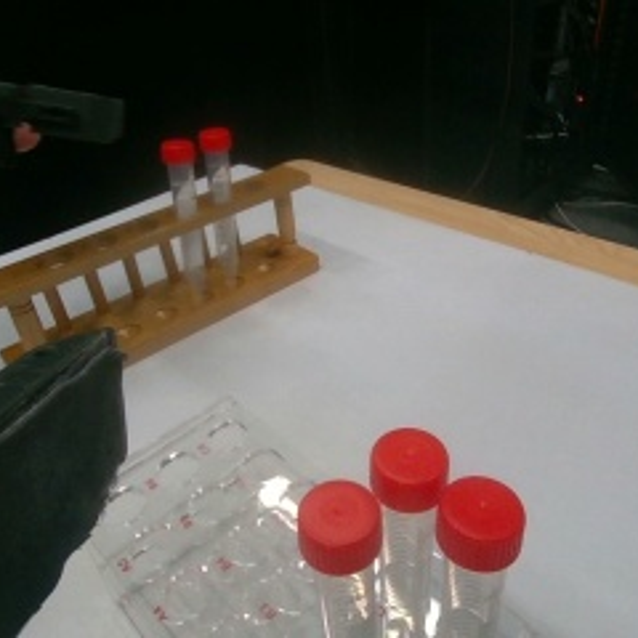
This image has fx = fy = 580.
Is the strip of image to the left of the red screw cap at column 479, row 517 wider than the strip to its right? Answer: yes
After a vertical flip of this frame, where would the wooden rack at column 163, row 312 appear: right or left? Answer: left
